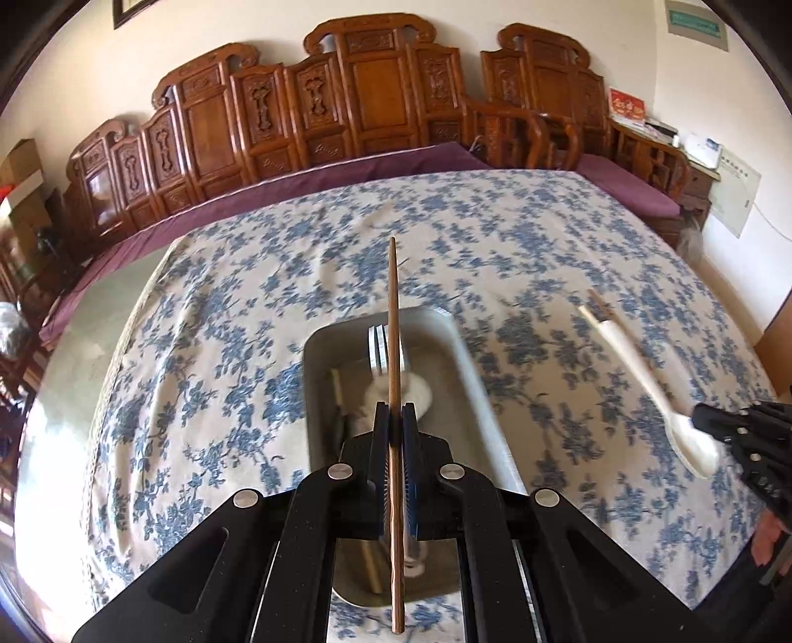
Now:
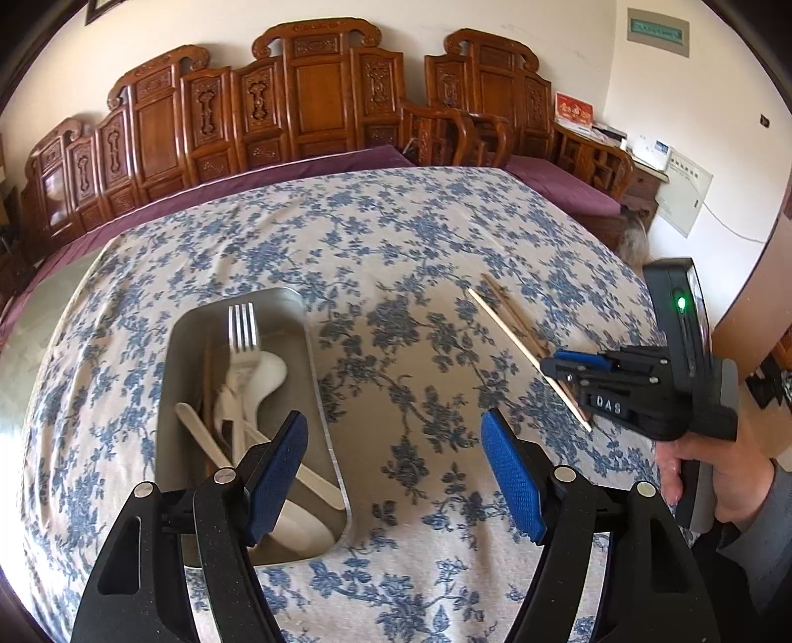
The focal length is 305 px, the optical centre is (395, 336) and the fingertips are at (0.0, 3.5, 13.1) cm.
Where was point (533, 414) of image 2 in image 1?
[642, 426]
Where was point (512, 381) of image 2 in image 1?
[625, 397]
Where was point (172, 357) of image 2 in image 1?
[306, 377]
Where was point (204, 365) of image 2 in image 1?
[334, 386]
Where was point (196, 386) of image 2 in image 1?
[325, 407]
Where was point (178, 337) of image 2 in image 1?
[309, 355]
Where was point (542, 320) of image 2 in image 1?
[642, 337]
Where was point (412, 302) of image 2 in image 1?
[535, 318]
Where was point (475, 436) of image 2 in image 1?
[602, 449]
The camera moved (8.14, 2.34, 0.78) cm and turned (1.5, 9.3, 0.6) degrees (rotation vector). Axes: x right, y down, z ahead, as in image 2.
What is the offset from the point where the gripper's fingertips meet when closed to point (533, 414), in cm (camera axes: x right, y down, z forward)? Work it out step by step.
Same point in image 1: (642, 426)
Lens distortion: too large to triangulate
Depth ≈ 23.3 cm
Right of the camera ≈ 11.7 cm
Down from the camera ≈ 6.6 cm
From the fingertips = (right, down, depth) - fingertips = (11.7, 6.6, 23.3) - (0.0, 3.5, 13.1) = (11.7, 3.1, 10.2) cm
Between the fingers? no
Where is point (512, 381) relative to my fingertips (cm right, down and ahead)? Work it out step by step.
Same point in image 1: (625, 397)
Lens distortion: too large to triangulate
Depth ≈ 25.4 cm
Right of the camera ≈ 10.3 cm
Down from the camera ≈ 4.0 cm
From the fingertips = (right, down, depth) - fingertips = (10.3, 4.0, 25.4) - (0.0, 3.5, 13.1) = (10.3, 0.5, 12.3) cm
Between the fingers? no
